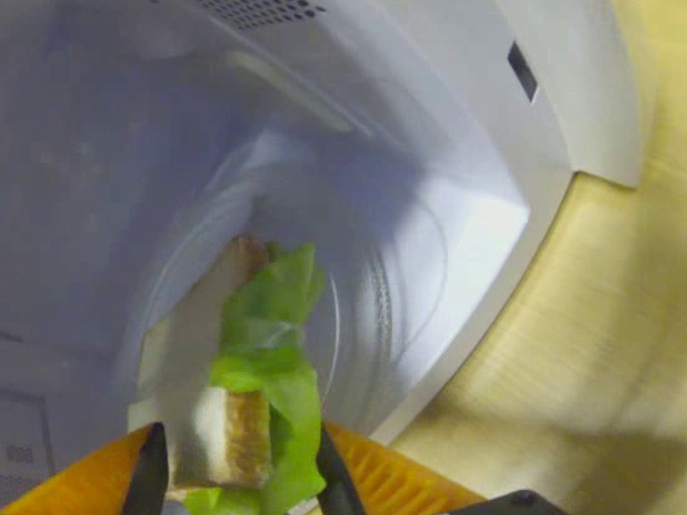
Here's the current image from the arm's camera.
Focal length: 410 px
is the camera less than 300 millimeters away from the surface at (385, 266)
yes
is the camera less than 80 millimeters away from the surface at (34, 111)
no
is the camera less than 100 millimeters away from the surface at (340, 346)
no
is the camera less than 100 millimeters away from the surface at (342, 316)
no
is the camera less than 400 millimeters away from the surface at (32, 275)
yes
